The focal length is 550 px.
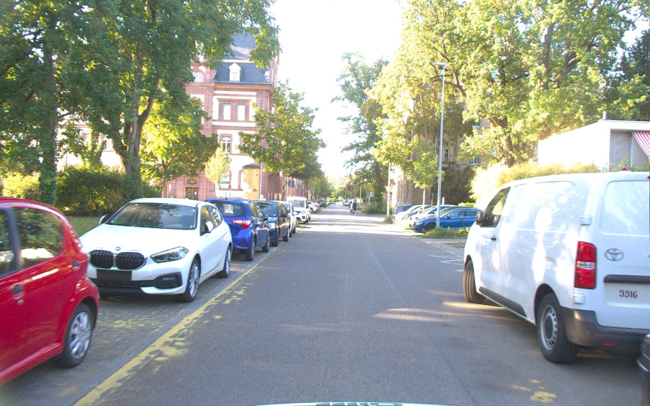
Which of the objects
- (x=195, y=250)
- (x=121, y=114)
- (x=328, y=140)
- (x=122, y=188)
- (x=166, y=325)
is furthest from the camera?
(x=328, y=140)

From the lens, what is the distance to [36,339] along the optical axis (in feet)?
13.2

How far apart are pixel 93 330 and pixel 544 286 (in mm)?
4595

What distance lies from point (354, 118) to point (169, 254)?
72185 millimetres

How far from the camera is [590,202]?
5.12m

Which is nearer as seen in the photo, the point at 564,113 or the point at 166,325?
the point at 166,325

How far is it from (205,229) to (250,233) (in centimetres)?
471

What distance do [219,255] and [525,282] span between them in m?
5.42

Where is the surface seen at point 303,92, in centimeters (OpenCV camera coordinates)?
(-171, -662, 3540)

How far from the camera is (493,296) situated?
7.72 m

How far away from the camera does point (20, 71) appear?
1555cm

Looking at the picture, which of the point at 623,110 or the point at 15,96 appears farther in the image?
the point at 623,110

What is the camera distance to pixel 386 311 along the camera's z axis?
7.91 metres

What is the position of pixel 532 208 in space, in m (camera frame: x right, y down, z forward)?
(2.41, 0.10, 6.52)

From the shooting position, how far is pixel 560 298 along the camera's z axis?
18.1 ft

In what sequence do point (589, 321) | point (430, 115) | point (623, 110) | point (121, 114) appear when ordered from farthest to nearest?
point (430, 115) → point (623, 110) → point (121, 114) → point (589, 321)

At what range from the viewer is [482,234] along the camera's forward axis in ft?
27.4

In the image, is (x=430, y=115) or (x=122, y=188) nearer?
(x=122, y=188)

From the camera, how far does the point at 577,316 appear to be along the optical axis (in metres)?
5.06

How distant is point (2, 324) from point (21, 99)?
12.5 meters

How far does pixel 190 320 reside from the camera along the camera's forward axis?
7.00 m

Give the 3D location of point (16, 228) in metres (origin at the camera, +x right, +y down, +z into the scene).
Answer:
(-2.30, 0.20, 4.00)

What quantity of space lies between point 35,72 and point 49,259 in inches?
533
